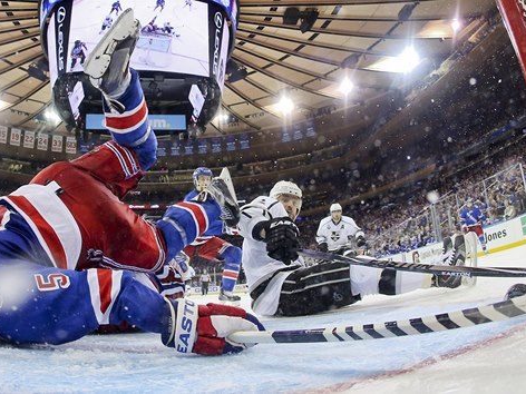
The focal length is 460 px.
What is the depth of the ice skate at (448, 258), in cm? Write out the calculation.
Opposite edges: (455, 234), (447, 287)
Actual size ≈ 37.9 cm
Size in the image = √((455 - 447)² + (287 - 234)²) = 54 px
Depth = focal length × actual size / size in the image = 460 × 37.9 / 54 = 322.9 cm
